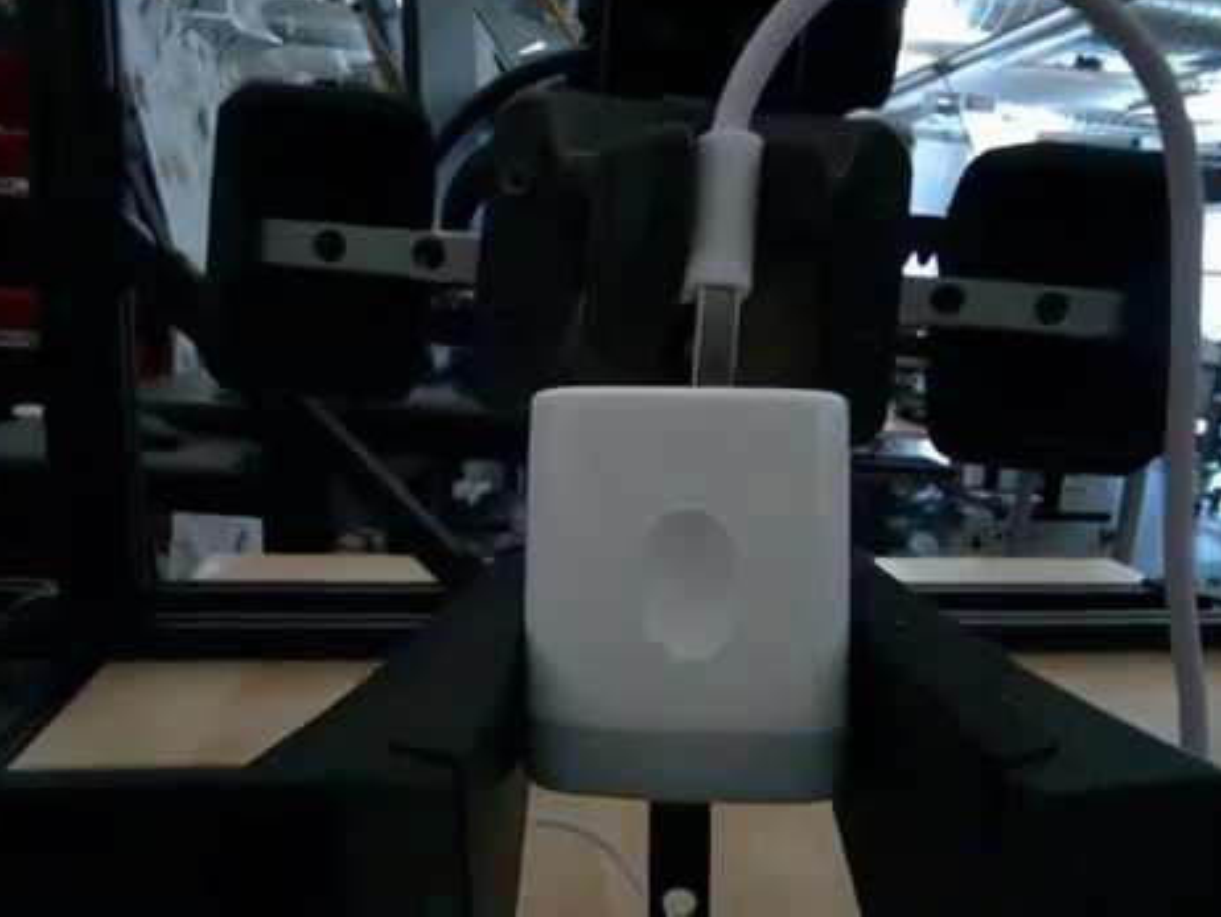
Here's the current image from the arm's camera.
How wide do my fingers need to spread to hold the small white cube adapter located at x=688, y=516?
approximately 3.2 cm
